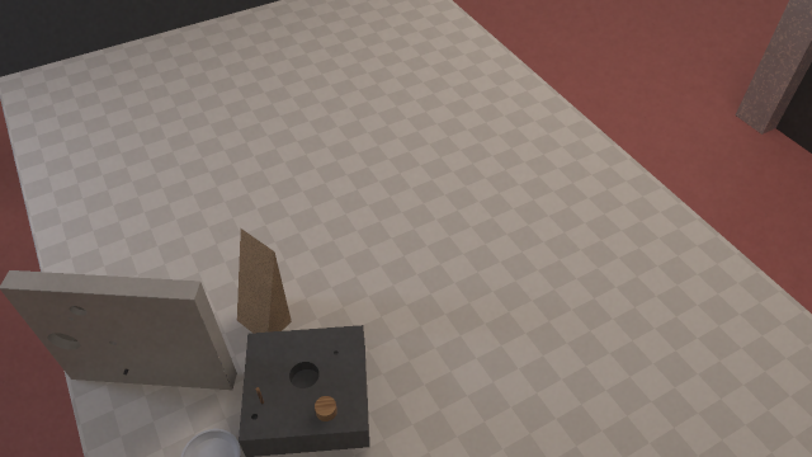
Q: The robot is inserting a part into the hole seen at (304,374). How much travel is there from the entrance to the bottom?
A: about 0.019 metres
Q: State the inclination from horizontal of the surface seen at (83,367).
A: about 90°
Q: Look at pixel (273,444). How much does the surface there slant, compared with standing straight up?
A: about 1°
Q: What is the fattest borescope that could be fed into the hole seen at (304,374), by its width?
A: about 0.037 metres
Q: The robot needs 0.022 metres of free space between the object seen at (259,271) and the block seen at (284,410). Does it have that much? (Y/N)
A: N
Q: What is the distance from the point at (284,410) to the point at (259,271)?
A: about 0.177 metres
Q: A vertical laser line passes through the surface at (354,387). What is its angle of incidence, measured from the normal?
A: about 0°
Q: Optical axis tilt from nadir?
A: about 41°
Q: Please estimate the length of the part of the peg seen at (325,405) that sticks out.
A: about 0.015 metres
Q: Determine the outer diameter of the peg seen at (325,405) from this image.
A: about 0.025 metres
